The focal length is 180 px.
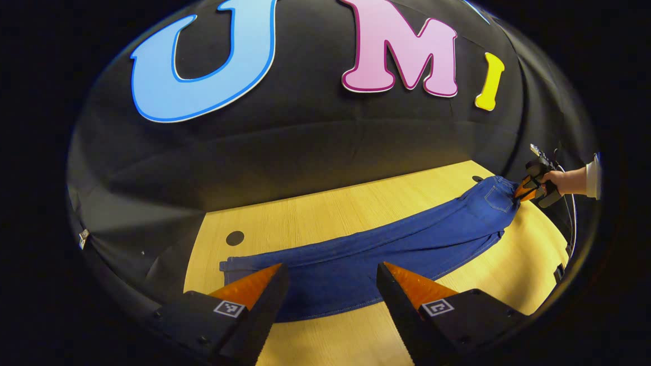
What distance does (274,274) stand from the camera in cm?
12.2

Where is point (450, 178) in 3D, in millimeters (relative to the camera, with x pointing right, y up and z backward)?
(434, 21, -514)

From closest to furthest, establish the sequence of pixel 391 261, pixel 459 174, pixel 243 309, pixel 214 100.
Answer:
pixel 243 309 → pixel 214 100 → pixel 391 261 → pixel 459 174

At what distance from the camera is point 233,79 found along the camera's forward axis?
0.208 m

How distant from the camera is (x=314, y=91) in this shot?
0.274 metres

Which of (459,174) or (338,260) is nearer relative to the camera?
(338,260)

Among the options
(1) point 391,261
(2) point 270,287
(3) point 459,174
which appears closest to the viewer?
(2) point 270,287

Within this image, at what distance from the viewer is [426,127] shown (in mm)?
404

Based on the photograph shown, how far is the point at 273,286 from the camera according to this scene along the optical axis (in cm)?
10.7

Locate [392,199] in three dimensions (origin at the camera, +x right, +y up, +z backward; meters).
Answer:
(0.184, -0.050, -0.463)

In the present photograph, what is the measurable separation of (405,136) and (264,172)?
360 mm

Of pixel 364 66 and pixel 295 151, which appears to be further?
pixel 295 151

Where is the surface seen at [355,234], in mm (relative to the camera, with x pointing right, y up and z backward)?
(65, -128, -374)

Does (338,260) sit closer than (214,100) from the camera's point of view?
No

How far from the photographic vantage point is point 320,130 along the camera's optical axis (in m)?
0.341

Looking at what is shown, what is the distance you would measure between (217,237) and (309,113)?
16.04 inches

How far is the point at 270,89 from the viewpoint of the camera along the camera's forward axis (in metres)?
0.249

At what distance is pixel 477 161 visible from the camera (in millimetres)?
610

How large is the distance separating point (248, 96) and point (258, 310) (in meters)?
0.312

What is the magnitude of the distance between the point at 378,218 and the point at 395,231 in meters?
0.058

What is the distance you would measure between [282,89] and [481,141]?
0.773 metres

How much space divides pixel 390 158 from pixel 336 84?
27.4 cm

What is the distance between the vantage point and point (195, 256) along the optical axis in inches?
13.09
